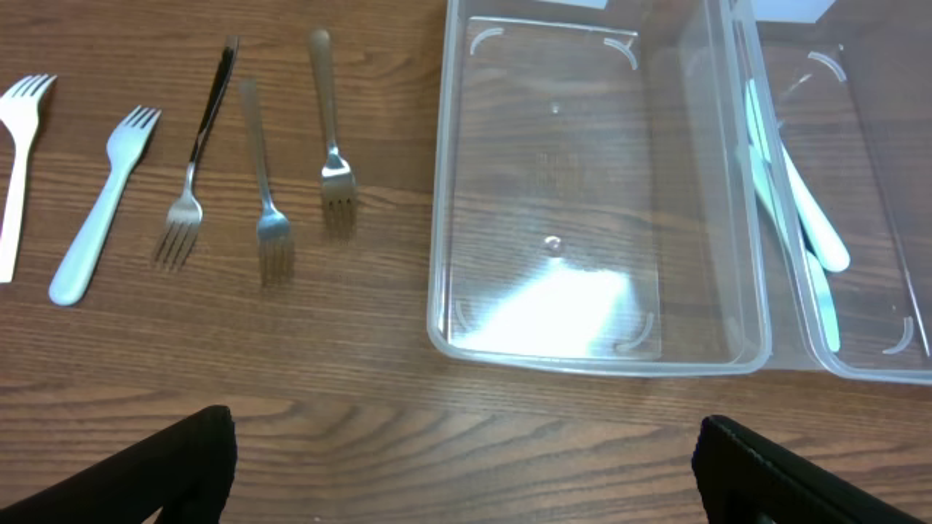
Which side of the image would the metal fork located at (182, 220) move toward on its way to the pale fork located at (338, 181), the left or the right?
Right.
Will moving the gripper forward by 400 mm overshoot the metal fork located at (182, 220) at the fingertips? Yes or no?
Yes.
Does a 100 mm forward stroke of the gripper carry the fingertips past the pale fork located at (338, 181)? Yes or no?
No.
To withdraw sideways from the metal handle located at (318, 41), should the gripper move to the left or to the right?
Right.
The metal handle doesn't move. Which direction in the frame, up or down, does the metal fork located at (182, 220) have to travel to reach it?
Up.
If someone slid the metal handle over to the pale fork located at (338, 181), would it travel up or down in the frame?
Down.
